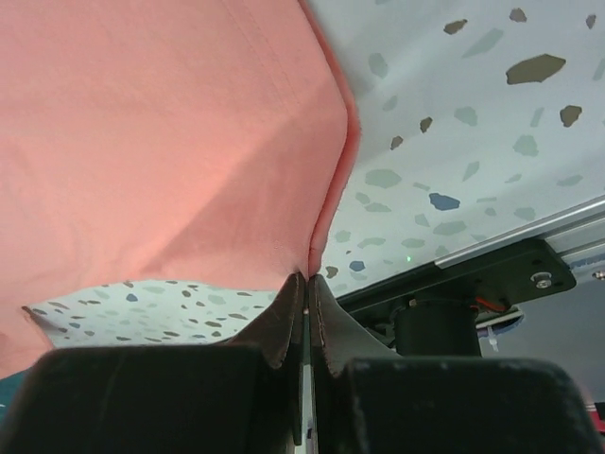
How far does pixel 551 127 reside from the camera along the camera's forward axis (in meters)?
0.172

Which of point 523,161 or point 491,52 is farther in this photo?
point 523,161

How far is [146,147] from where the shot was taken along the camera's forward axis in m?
0.197

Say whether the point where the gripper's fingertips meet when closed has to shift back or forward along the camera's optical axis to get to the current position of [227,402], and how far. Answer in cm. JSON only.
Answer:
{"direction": "back", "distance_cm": 11.8}

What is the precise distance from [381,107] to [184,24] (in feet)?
0.290

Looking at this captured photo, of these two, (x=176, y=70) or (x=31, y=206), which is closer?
(x=176, y=70)

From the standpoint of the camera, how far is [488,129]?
175mm

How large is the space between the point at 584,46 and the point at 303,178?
13.0cm

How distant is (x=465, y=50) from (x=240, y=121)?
0.333ft

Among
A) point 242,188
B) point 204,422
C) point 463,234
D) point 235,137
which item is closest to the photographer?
point 204,422

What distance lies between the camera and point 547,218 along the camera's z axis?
227mm

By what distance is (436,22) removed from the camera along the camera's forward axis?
137 millimetres

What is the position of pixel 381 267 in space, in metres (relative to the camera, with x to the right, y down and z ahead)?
(0.055, 0.026, 0.287)

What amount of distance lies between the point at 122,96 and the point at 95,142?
1.58 inches

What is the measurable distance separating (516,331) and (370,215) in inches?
9.62

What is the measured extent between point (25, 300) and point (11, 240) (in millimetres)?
125

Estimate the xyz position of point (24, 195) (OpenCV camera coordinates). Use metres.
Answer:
(-0.185, -0.024, 0.237)

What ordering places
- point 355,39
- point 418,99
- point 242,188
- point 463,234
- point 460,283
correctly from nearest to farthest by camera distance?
point 355,39, point 418,99, point 242,188, point 463,234, point 460,283

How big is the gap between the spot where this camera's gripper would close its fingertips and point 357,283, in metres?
0.168

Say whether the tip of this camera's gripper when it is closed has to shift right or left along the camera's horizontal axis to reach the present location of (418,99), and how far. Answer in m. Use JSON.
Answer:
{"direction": "right", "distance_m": 0.049}

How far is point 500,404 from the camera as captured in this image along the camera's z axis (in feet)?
0.100

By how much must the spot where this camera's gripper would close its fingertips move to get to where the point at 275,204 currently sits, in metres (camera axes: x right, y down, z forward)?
(-0.019, -0.034, 0.068)

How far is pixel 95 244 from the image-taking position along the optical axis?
0.279 m

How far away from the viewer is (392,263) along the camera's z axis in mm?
282

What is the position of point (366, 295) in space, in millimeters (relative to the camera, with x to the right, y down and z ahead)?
(48, 53, 317)

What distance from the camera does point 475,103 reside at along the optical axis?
164mm

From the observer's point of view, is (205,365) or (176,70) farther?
(176,70)
